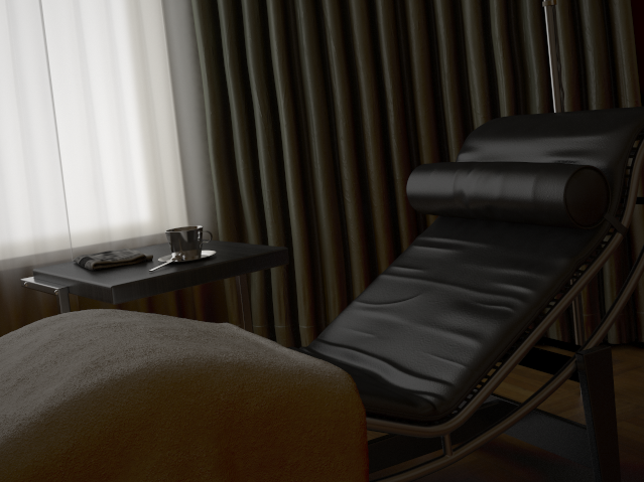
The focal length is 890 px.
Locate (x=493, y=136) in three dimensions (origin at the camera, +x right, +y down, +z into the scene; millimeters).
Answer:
(427, -261, 2204)

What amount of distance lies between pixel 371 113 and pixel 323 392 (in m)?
1.70

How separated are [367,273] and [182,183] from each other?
2.47 ft

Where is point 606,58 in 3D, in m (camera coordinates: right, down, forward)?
(0.91, -0.58, 2.79)

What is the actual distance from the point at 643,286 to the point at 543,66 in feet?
2.52

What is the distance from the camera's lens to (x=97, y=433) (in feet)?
4.28

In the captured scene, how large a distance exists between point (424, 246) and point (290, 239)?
3.62 ft

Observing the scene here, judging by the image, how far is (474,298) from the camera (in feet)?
6.15

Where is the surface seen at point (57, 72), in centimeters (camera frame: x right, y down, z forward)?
(-92, -58, 305)

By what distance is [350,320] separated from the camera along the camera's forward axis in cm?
210

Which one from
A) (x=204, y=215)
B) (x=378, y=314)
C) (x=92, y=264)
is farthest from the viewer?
(x=204, y=215)

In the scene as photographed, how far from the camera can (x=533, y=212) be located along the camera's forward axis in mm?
1847

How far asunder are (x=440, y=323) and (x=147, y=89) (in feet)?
5.62

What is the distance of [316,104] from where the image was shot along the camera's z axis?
10.0ft

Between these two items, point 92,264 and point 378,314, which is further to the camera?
point 92,264

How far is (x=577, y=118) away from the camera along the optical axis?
6.60ft

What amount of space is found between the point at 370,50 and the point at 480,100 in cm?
41

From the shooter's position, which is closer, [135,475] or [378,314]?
[135,475]

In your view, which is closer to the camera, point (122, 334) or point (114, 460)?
point (114, 460)

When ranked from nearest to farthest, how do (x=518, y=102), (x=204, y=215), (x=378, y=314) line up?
(x=378, y=314)
(x=518, y=102)
(x=204, y=215)

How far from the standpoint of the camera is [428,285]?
202 centimetres

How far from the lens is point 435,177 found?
2133 millimetres

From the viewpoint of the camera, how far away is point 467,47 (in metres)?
2.97
